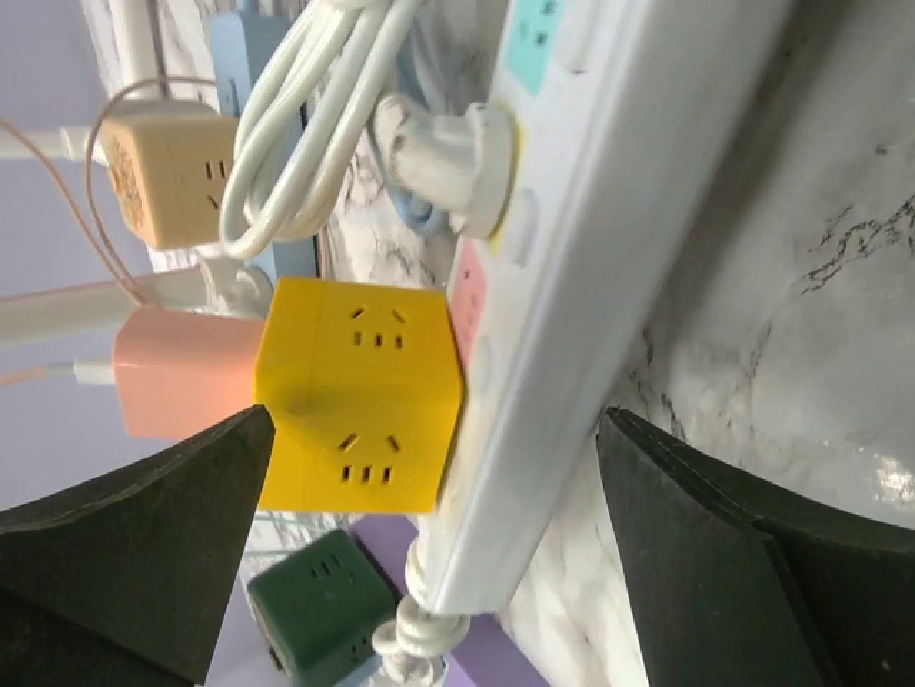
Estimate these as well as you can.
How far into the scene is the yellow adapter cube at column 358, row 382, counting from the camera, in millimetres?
153 mm
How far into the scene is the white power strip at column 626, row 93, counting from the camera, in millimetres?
91 mm
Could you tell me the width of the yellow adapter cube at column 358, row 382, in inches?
2.2 in
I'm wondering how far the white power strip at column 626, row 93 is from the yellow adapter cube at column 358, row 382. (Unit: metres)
0.097 m
